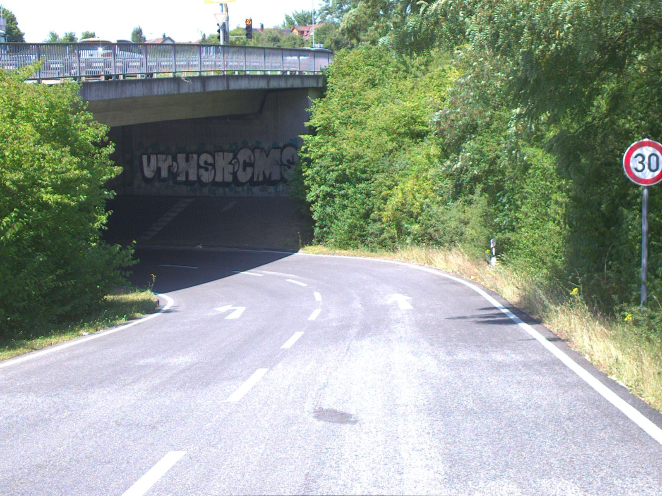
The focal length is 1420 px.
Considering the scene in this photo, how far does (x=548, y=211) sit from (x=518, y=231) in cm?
449

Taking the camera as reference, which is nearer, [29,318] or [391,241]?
[29,318]

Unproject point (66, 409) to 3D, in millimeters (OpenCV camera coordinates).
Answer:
(-2361, 1432, 12646)

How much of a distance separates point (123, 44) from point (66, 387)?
2526 cm

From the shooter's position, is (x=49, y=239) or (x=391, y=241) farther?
(x=391, y=241)

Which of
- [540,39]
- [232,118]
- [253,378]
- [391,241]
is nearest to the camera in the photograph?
[253,378]

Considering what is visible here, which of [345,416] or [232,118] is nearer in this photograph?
[345,416]

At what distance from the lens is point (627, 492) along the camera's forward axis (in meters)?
8.19

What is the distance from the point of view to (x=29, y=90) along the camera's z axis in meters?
28.5

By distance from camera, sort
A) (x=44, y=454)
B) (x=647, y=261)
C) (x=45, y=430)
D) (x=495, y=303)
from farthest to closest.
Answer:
(x=495, y=303) → (x=647, y=261) → (x=45, y=430) → (x=44, y=454)

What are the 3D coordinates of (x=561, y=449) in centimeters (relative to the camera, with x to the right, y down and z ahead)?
(159, 139, 980)

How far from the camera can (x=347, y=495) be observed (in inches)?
322

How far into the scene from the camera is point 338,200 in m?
51.9

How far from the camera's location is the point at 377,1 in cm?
6257

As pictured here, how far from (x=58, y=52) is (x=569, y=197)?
14305 mm

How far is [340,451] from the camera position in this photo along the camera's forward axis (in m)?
9.88

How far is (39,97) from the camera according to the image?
1008 inches

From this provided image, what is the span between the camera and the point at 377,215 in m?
49.3

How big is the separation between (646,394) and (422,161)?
35566mm

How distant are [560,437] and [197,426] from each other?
2.89 m

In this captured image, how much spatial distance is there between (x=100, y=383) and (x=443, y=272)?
22930mm

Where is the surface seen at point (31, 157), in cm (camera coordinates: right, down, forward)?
(-493, -148, 2331)

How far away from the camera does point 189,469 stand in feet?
30.3
